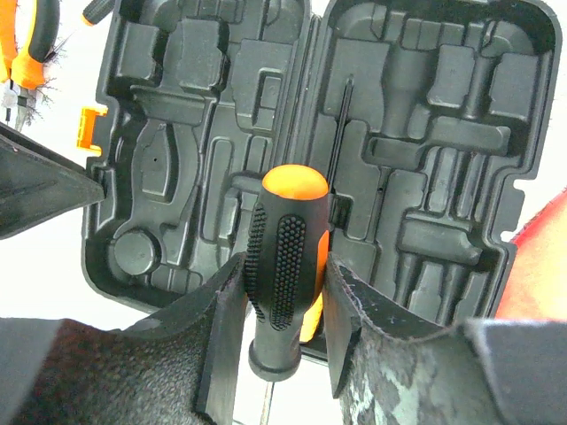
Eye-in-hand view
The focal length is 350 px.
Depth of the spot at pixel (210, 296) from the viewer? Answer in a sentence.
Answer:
The spot at pixel (210, 296) sits about 93 mm away.
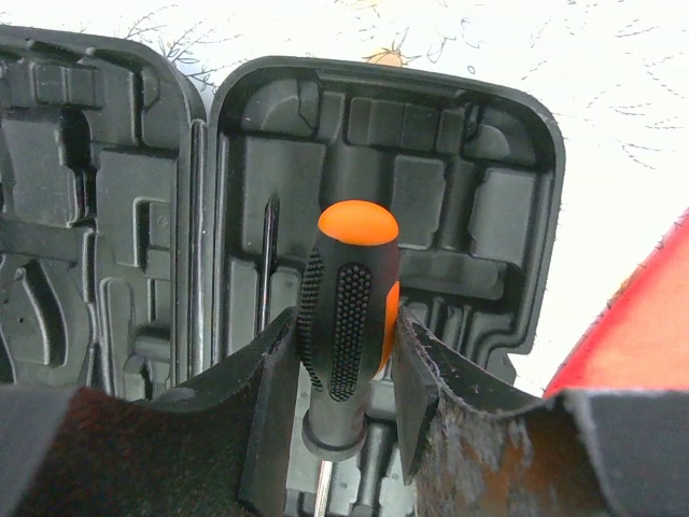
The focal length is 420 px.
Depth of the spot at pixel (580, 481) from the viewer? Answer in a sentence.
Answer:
The spot at pixel (580, 481) sits about 34 mm away.
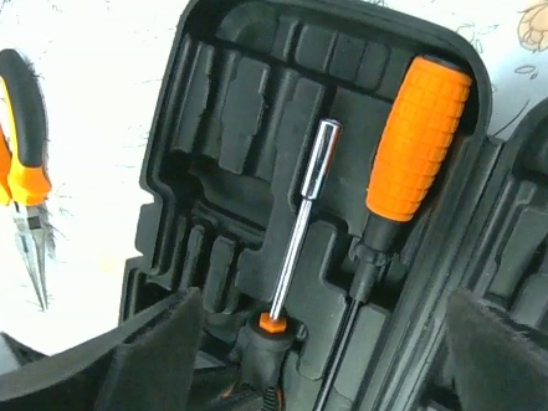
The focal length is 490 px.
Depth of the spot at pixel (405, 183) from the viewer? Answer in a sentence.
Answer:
The spot at pixel (405, 183) sits about 188 mm away.
